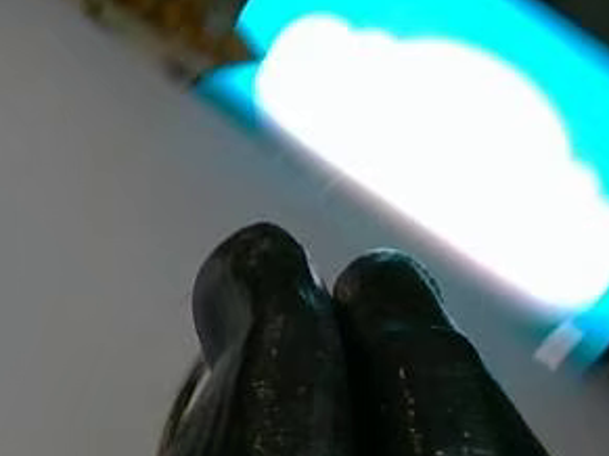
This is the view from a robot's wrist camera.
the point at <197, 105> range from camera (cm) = 72.2
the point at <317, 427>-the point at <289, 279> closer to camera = point at <317, 427>
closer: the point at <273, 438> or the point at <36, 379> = point at <273, 438>
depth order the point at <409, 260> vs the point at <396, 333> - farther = point at <409, 260>
